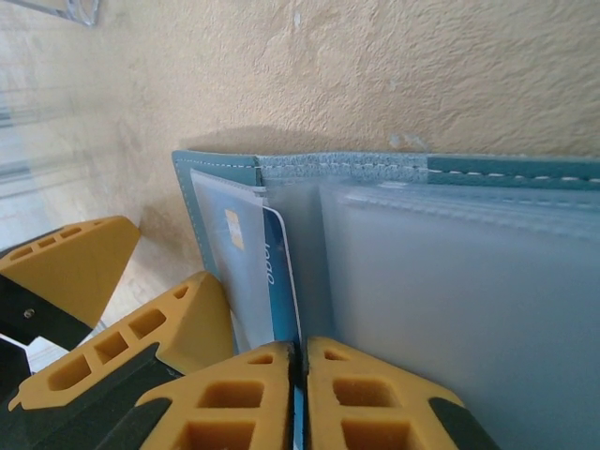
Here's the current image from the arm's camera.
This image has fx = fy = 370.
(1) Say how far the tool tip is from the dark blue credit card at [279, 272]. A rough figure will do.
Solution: Around 2 cm, I'd say.
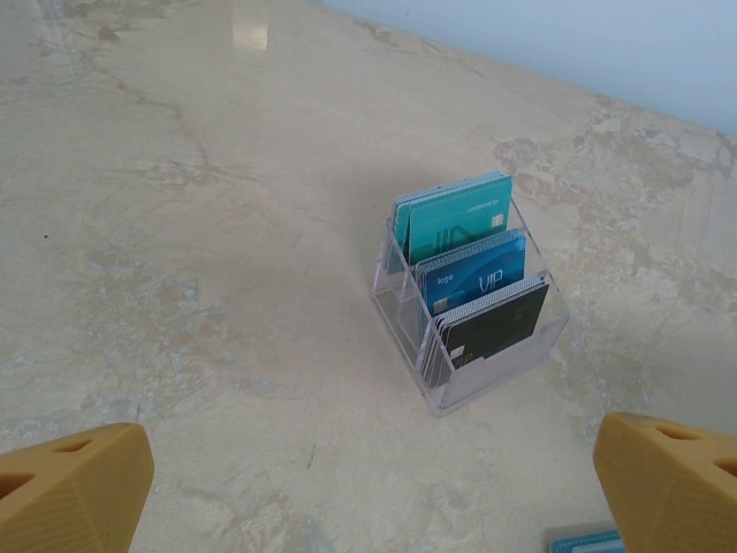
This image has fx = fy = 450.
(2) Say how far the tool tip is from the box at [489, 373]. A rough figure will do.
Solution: Around 21 cm, I'd say.
